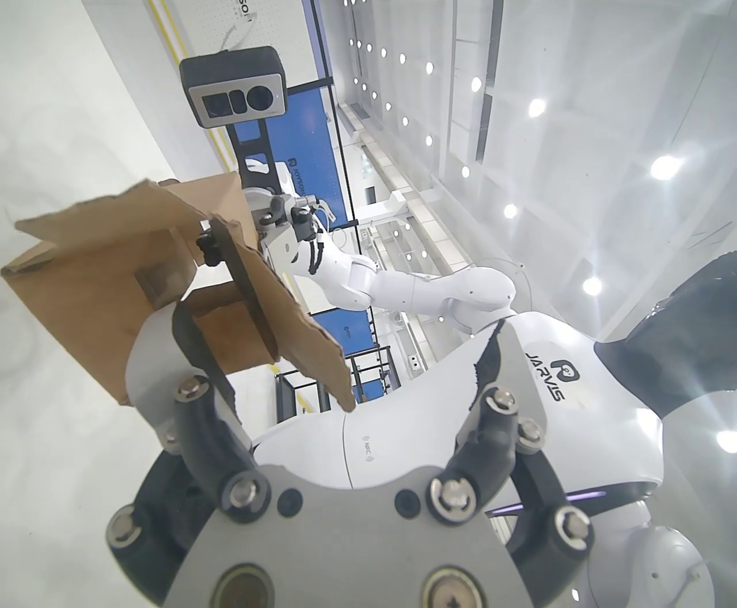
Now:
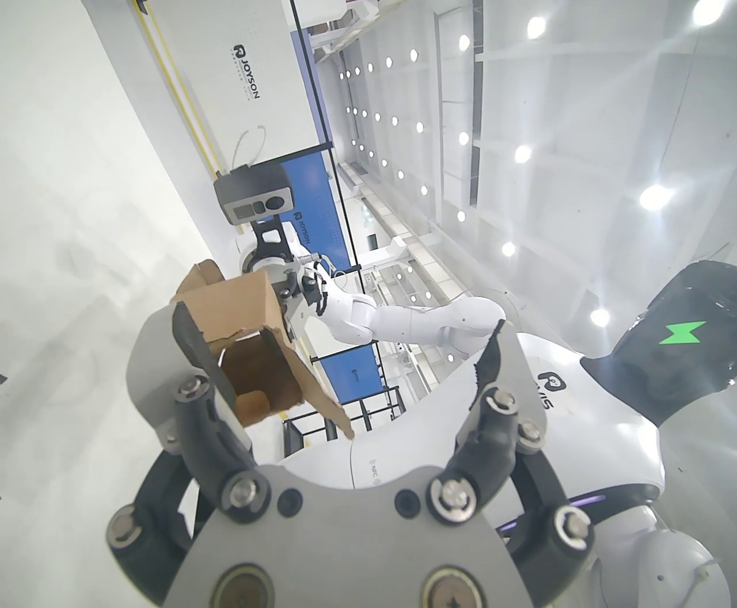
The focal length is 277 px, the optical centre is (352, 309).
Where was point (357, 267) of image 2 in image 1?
[354, 222]
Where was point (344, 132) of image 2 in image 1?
[346, 68]
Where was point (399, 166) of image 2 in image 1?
[404, 111]
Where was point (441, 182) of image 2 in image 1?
[448, 133]
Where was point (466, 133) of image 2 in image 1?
[479, 79]
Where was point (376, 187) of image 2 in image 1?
[377, 134]
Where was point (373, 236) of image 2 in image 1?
[371, 188]
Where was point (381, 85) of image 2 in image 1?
[389, 15]
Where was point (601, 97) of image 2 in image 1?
[627, 52]
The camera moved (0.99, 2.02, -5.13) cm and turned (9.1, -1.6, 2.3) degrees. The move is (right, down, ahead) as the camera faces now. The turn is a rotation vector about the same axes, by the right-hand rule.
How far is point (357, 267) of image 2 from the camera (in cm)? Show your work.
In image 1: (354, 222)
Lens distortion: small
Corrected for the turn = (354, 222) rotated by (-9.1, 1.6, -2.3) degrees = (359, 268)
Parallax in x = 359 - 357 = 2 px, too small to triangulate
Depth by eye: about 352.9 cm
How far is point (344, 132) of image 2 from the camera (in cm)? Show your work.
In image 1: (346, 68)
Lens distortion: too large to triangulate
Depth by eye: about 701.4 cm
